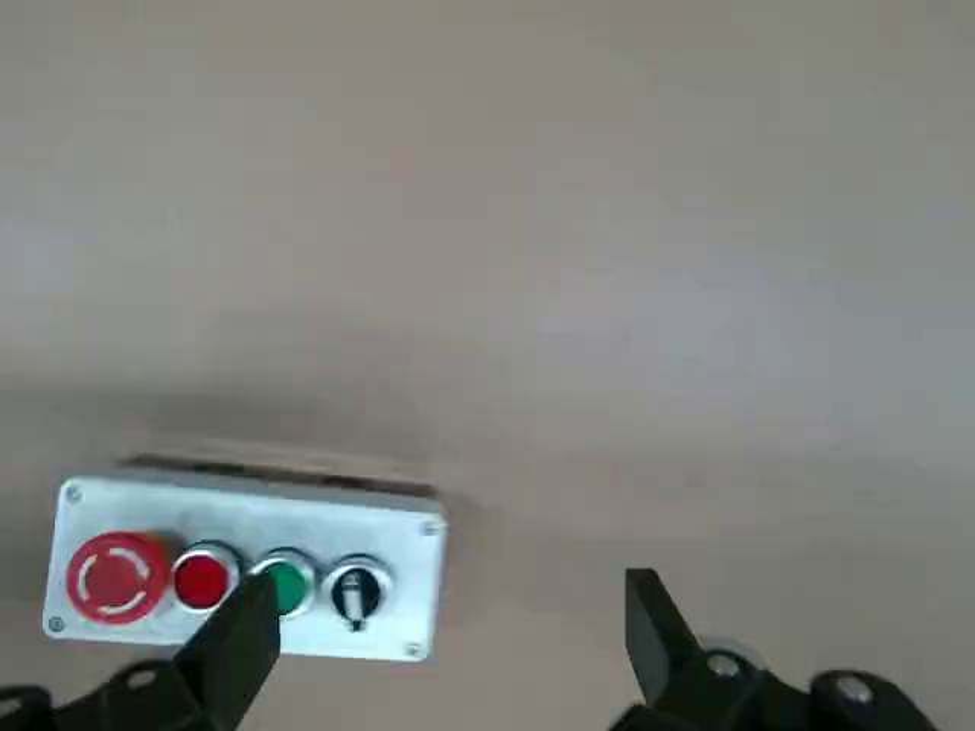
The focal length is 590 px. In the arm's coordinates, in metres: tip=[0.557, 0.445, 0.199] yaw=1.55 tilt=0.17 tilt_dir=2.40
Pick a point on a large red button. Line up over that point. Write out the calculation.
Large red button: pixel (119, 570)
Going straight down, the gripper lands at: (440, 466)
Offset right in the picture: about -0.134 m
Offset up in the picture: about -0.026 m
Picture right, in the arm's axes = (cos(yaw), sin(yaw)) = (cos(1.55), sin(1.55)) = (0.021, 1.000)
Picture up, in the arm's axes = (-sin(yaw), cos(yaw)) = (-1.000, 0.021)
Move = offset right * picture right + offset up * picture up = -0.134 * (0.021, 1.000) + (-0.026) * (-1.000, 0.021) = (0.023, -0.135) m
Target = tip + move = (0.557, 0.445) + (0.023, -0.135) = (0.580, 0.310) m
Length of the move = sqrt(0.023^2 + (-0.135)^2) = 0.137 m
Lined up before moving (within 0.02 m)? 0.137 >= 0.02, so no
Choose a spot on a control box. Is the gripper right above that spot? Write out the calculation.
Control box: pixel (154, 547)
Going straight down, the gripper lands at: (440, 466)
Offset right in the picture: about -0.124 m
Offset up in the picture: about -0.019 m
Picture right, in the arm's axes = (cos(yaw), sin(yaw)) = (cos(1.55), sin(1.55)) = (0.021, 1.000)
Picture up, in the arm's axes = (-sin(yaw), cos(yaw)) = (-1.000, 0.021)
Move = offset right * picture right + offset up * picture up = -0.124 * (0.021, 1.000) + (-0.019) * (-1.000, 0.021) = (0.016, -0.124) m
Target = tip + move = (0.557, 0.445) + (0.016, -0.124) = (0.573, 0.321) m
Length of the move = sqrt(0.016^2 + (-0.124)^2) = 0.125 m
Lined up (within 0.02 m)? 0.125 >= 0.02, so no
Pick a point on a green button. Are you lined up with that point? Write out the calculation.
Green button: pixel (290, 582)
Going straight down, the gripper lands at: (440, 466)
Offset right in the picture: about -0.067 m
Offset up in the picture: about -0.036 m
Picture right, in the arm's axes = (cos(yaw), sin(yaw)) = (cos(1.55), sin(1.55)) = (0.021, 1.000)
Picture up, in the arm's axes = (-sin(yaw), cos(yaw)) = (-1.000, 0.021)
Move = offset right * picture right + offset up * picture up = -0.067 * (0.021, 1.000) + (-0.036) * (-1.000, 0.021) = (0.035, -0.068) m
Target = tip + move = (0.557, 0.445) + (0.035, -0.068) = (0.592, 0.377) m
Length of the move = sqrt(0.035^2 + (-0.068)^2) = 0.076 m
Lined up (within 0.02 m)? 0.076 >= 0.02, so no
